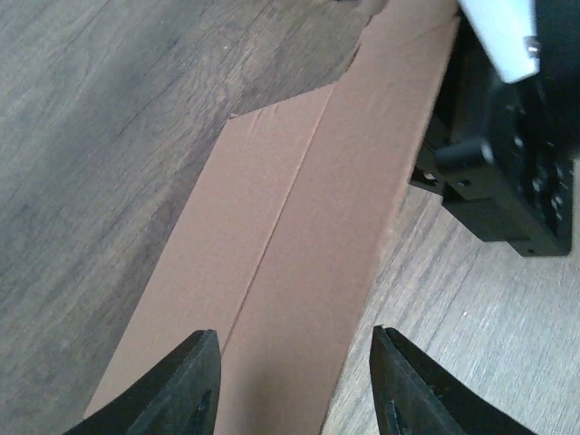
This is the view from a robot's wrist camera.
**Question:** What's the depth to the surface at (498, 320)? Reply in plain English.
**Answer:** The depth is 22.7 centimetres.

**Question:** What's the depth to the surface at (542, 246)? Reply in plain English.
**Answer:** The depth is 10.8 centimetres.

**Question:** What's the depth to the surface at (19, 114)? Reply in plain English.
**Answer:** The depth is 27.4 centimetres.

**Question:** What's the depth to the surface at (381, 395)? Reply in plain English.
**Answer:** The depth is 8.4 centimetres.

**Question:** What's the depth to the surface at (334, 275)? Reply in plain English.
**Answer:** The depth is 9.3 centimetres.

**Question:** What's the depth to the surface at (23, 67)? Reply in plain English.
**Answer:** The depth is 28.5 centimetres.

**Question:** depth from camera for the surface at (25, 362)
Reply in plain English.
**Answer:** About 22.8 centimetres.

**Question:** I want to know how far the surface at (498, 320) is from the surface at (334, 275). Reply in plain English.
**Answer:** Looks like 18.8 centimetres.

